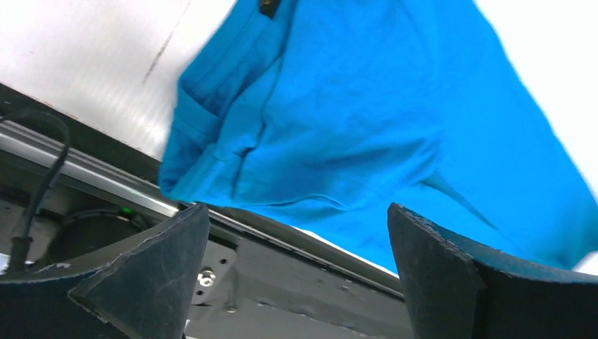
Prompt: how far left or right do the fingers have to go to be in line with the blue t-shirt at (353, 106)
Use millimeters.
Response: Estimate: 45 mm to the right.

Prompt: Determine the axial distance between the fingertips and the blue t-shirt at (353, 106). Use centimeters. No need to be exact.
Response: Approximately 12 cm.

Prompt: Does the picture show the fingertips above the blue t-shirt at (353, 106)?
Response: No.

